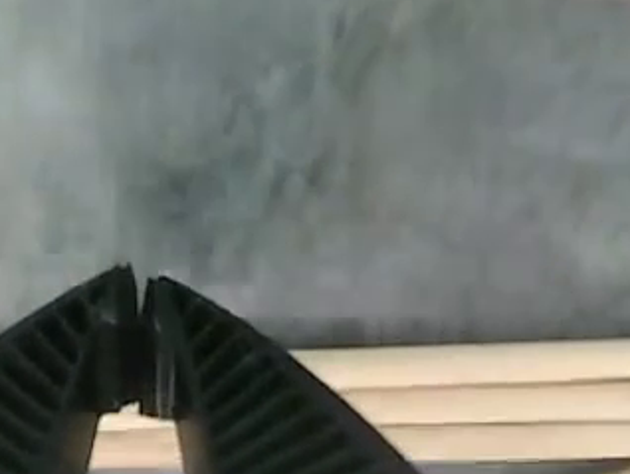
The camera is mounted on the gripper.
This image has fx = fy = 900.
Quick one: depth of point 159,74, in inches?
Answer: 5.0
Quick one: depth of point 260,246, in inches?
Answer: 5.5
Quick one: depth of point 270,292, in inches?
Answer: 5.6
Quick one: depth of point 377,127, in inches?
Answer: 5.3
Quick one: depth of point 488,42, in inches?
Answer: 5.2
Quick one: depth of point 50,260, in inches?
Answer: 5.3
